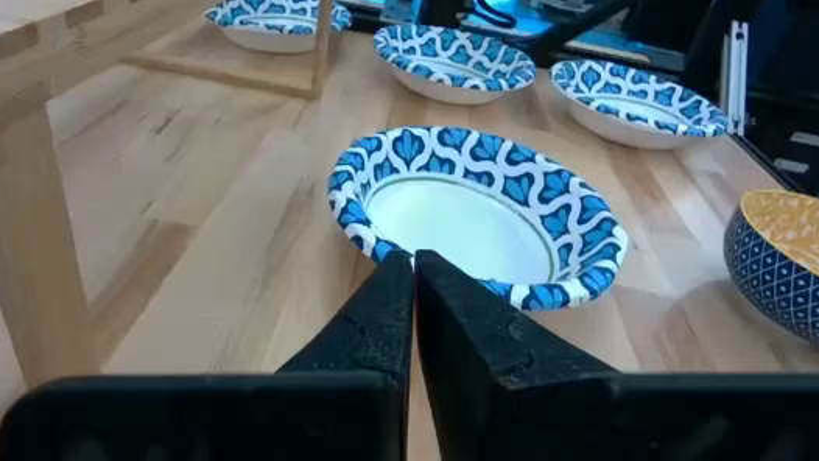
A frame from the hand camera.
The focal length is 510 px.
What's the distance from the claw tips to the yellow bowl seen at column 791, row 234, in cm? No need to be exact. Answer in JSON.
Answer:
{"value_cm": 39}
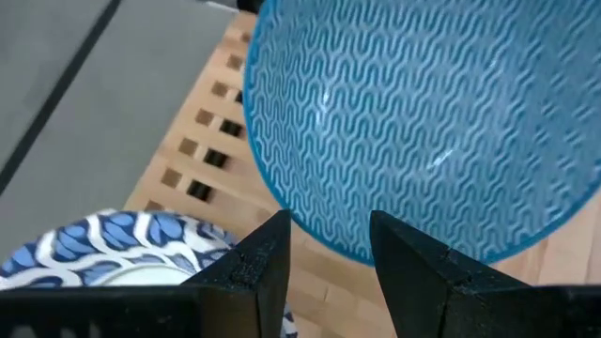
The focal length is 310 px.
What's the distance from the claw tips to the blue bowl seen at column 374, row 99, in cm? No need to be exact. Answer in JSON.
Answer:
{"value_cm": 7}
